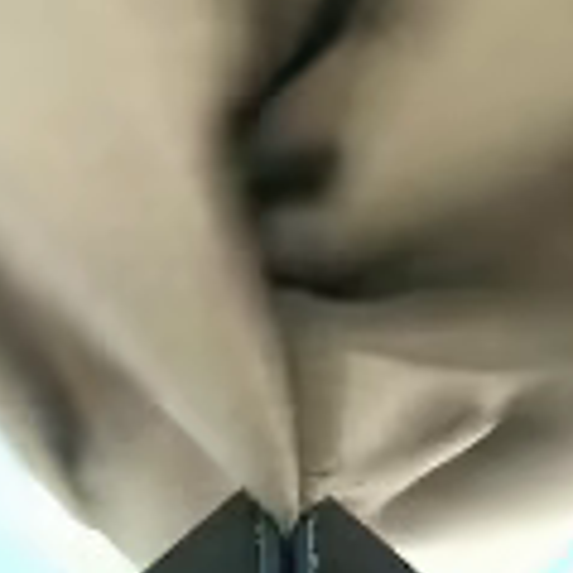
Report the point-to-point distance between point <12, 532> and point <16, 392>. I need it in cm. 4.1 cm
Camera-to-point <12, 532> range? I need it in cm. 27.5 cm
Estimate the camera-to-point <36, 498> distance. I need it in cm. 27.6 cm
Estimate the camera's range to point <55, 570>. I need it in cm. 28.5 cm
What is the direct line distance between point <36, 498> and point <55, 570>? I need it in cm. 2.2 cm
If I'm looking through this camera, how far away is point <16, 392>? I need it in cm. 25.5 cm
